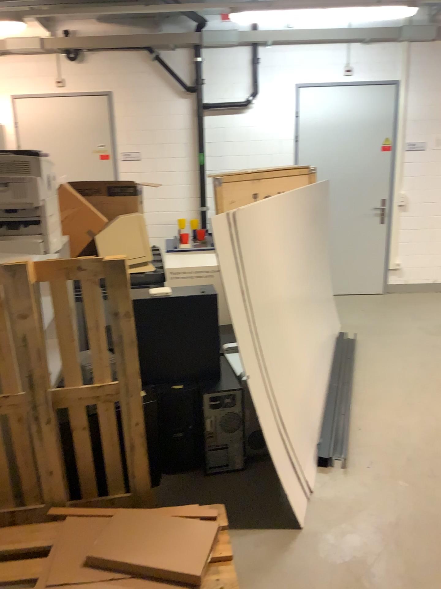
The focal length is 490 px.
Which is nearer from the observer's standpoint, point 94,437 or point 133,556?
point 133,556

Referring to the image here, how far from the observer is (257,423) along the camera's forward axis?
2572 millimetres

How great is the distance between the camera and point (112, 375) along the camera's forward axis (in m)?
2.20

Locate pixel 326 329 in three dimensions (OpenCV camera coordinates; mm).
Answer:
(904, 347, 4129)

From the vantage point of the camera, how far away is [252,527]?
2.12 m

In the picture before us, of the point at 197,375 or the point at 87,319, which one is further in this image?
the point at 197,375

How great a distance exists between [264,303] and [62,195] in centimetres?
171

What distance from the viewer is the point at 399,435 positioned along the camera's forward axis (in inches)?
110

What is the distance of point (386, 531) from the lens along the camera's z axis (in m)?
2.07

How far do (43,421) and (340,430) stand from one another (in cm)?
168

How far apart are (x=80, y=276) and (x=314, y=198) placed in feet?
8.34

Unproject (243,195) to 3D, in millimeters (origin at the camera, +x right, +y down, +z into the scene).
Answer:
(180, -695, 3668)

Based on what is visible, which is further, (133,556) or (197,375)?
(197,375)

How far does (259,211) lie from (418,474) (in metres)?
1.54

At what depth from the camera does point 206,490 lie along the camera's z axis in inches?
93.4

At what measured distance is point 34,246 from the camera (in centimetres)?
239

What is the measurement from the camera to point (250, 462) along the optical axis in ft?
8.54

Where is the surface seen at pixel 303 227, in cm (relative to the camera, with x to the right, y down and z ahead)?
(61, -44, 356)

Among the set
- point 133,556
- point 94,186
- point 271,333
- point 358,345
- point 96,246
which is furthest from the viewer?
point 358,345

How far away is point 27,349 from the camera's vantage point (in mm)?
1960

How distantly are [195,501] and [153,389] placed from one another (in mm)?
562

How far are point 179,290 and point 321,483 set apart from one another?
119 centimetres

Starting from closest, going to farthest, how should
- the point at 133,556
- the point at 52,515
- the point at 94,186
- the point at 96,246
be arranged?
the point at 133,556, the point at 52,515, the point at 96,246, the point at 94,186
